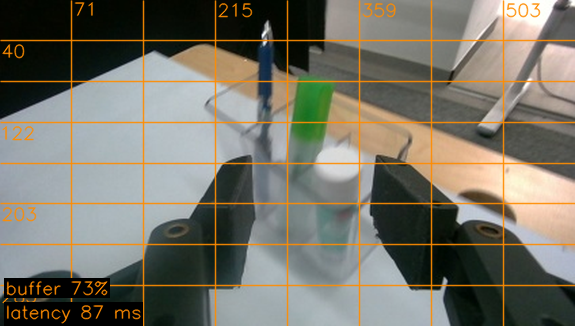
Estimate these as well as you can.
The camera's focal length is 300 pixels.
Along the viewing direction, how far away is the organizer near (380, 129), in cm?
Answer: Approx. 18.6 centimetres.
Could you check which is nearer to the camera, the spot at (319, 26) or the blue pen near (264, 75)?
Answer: The blue pen near (264, 75).
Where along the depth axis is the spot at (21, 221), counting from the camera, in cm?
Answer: Approx. 27.8 centimetres.
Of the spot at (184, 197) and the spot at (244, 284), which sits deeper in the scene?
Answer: The spot at (184, 197).
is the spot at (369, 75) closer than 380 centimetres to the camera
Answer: Yes.
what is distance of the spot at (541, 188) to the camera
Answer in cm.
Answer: Approx. 27.6 centimetres.
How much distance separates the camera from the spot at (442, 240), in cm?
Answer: Approx. 7.1 centimetres.
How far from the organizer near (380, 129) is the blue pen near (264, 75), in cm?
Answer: Approx. 9.4 centimetres.
